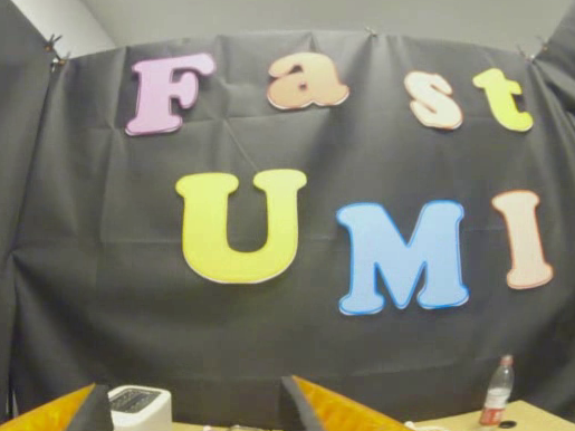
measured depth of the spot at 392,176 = 100 cm
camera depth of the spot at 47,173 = 94 cm
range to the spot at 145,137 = 102 cm
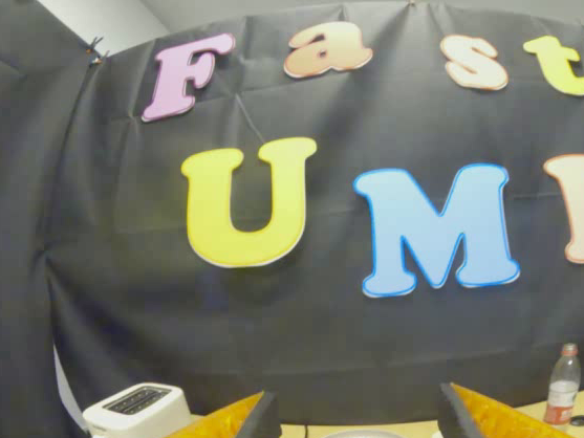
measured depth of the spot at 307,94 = 86 cm
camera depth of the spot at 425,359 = 64 cm
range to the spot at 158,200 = 86 cm
